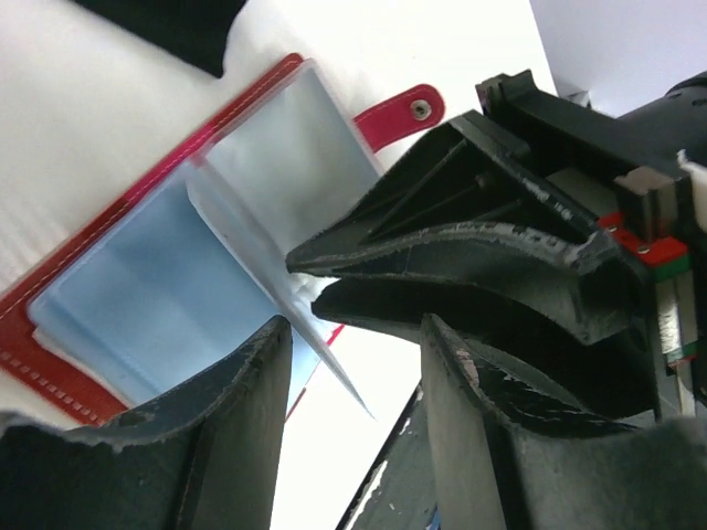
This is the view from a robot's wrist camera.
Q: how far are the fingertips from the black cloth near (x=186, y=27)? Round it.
5 in
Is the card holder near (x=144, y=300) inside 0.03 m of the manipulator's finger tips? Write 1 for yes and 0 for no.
0
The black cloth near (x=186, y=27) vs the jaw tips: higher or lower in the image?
higher
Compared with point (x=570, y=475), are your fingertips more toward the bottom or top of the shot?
top
